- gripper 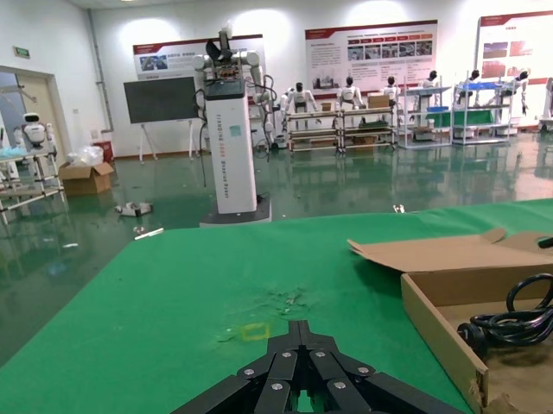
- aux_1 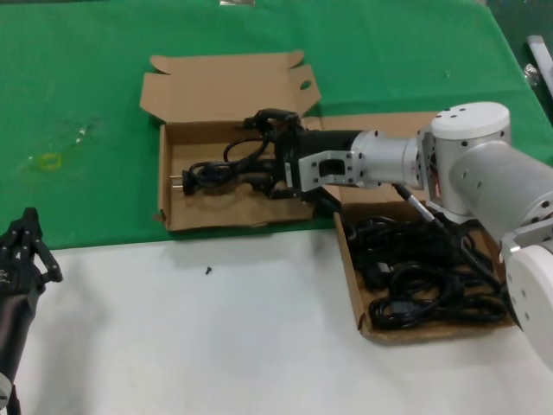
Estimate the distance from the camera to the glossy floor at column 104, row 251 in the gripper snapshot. 2.92 m.
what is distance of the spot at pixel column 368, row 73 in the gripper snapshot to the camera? 6.42 m.
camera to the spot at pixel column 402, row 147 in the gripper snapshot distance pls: 5.71 m.
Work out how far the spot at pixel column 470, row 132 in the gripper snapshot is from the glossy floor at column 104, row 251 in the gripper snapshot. 5.92 m.
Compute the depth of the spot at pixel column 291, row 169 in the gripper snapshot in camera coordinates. 4.87 m.
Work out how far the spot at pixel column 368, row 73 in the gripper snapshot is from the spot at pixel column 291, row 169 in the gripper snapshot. 2.97 m.
